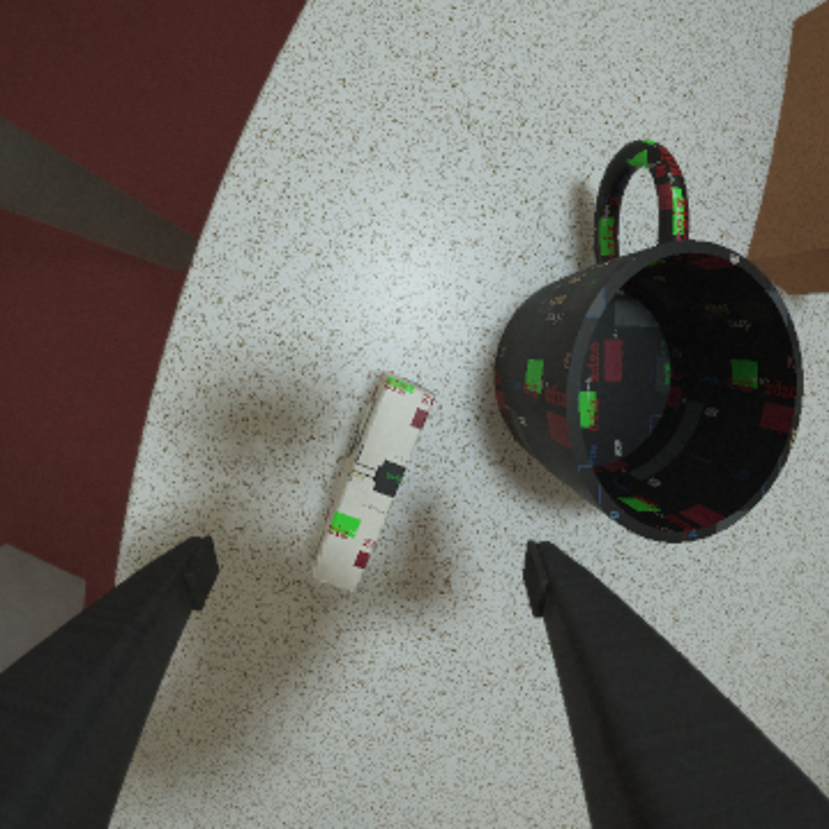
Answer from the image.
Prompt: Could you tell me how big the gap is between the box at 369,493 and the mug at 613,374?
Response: 28 millimeters

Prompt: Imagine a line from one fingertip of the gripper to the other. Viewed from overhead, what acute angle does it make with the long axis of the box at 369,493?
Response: 68 deg

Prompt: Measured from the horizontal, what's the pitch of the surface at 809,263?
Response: 90 deg

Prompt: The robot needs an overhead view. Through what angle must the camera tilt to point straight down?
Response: 10 deg

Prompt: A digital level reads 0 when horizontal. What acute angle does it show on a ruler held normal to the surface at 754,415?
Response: 1 deg

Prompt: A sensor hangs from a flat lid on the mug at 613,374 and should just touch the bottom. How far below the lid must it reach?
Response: 76 millimeters

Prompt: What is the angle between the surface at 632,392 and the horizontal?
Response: 0 deg

